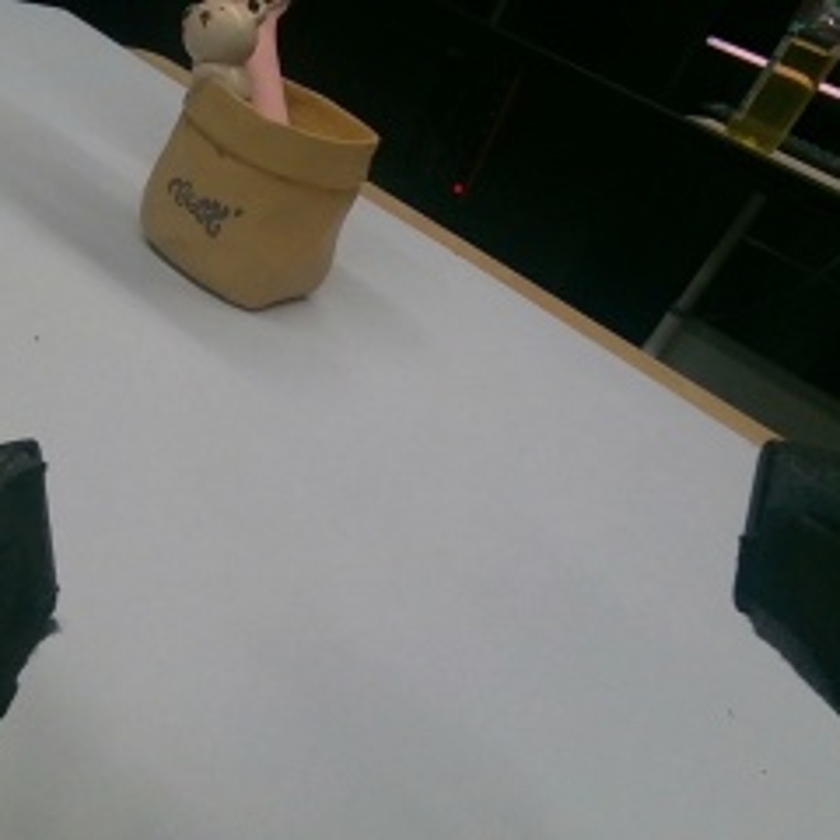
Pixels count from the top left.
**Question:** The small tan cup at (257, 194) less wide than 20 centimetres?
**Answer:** Yes.

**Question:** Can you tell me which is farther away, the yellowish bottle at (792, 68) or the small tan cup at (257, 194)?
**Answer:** yellowish bottle

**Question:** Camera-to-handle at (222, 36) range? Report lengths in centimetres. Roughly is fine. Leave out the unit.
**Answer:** 28

